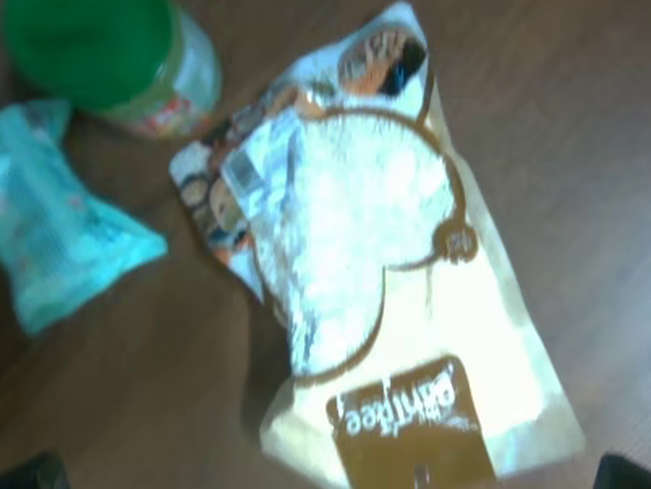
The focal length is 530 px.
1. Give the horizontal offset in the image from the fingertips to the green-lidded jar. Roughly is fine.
Left 9 centimeters.
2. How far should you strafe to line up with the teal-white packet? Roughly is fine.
Left 14 centimeters.
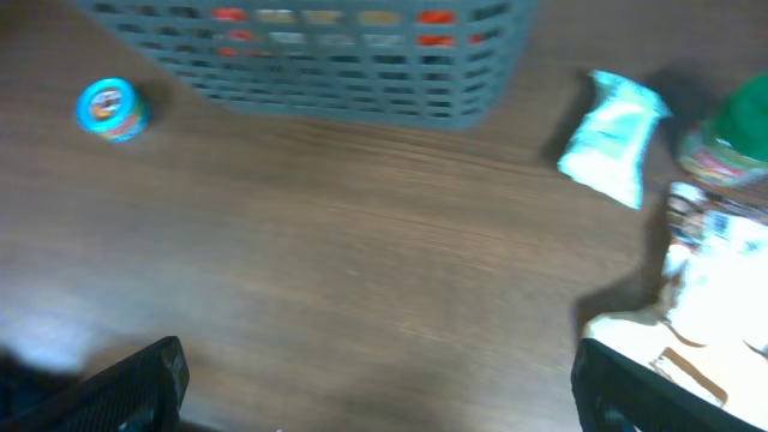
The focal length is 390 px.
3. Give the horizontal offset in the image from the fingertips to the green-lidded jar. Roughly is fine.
Right 28 centimeters.
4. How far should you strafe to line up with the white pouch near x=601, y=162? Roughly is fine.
Right 20 centimeters.
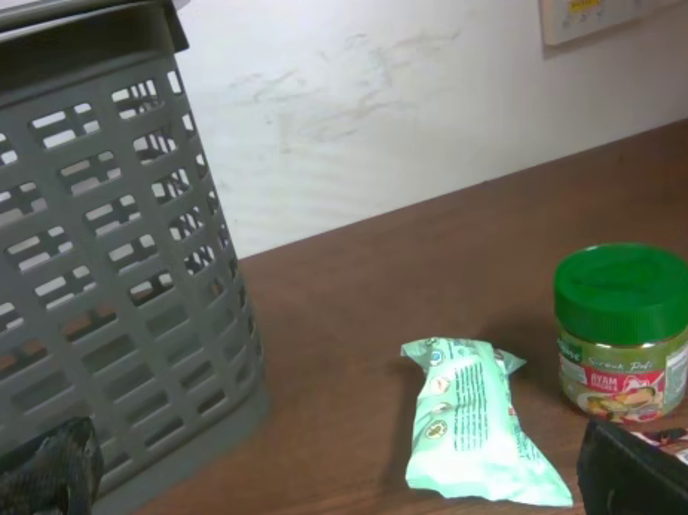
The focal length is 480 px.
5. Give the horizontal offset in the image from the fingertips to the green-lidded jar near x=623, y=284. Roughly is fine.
Right 15 centimeters.
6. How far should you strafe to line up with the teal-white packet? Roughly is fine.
Right 7 centimeters.
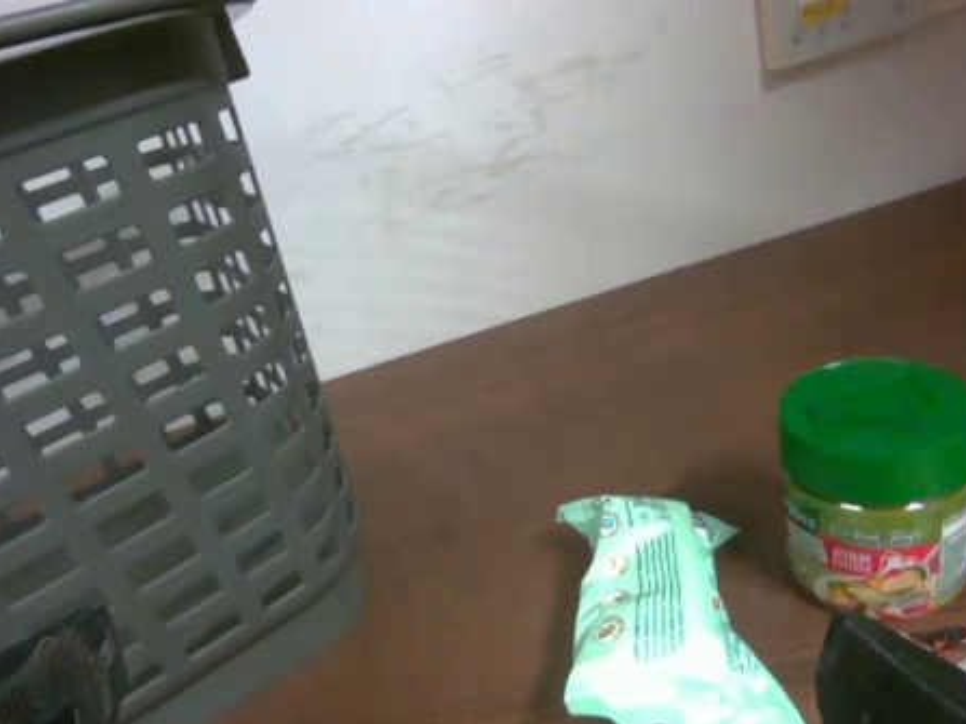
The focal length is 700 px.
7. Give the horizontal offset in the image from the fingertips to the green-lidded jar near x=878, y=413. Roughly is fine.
Right 15 centimeters.
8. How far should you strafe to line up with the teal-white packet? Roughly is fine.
Right 7 centimeters.
